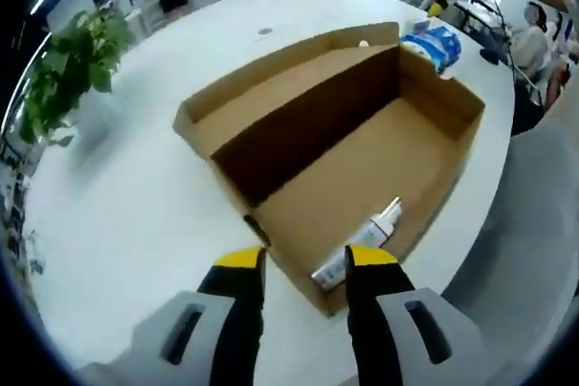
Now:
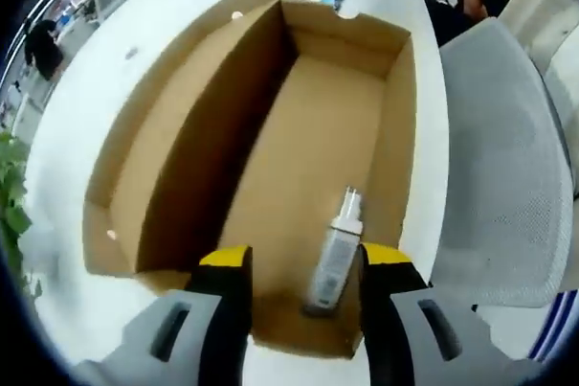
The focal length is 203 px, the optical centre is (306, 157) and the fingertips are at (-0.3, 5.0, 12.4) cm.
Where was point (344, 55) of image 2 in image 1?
[432, 109]
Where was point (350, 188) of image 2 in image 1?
[398, 199]
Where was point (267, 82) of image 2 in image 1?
[366, 105]
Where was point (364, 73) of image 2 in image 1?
[441, 128]
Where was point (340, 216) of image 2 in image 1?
[381, 215]
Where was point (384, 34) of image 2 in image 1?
[466, 102]
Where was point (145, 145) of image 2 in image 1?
[244, 104]
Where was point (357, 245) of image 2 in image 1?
[382, 244]
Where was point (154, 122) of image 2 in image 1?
[259, 92]
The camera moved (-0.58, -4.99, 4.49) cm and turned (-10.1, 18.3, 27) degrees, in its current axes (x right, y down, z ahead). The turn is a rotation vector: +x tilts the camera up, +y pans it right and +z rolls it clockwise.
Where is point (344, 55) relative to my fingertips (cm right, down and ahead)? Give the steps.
Match in image 1: (432, 109)
Lens distortion: too large to triangulate
Estimated depth ≈ 23.3 cm
Right of the camera ≈ 4.9 cm
Down from the camera ≈ -13.1 cm
Offset = (right, down, depth) - fingertips = (4.9, -13.1, 23.3) - (-0.3, 5.0, 12.4) = (5.2, -18.1, 10.9) cm
Between the fingers? no
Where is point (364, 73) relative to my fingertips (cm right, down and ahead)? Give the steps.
Match in image 1: (441, 128)
Lens distortion: too large to triangulate
Estimated depth ≈ 25.1 cm
Right of the camera ≈ 7.9 cm
Down from the camera ≈ -11.4 cm
Offset = (right, down, depth) - fingertips = (7.9, -11.4, 25.1) - (-0.3, 5.0, 12.4) = (8.2, -16.4, 12.7) cm
Between the fingers? no
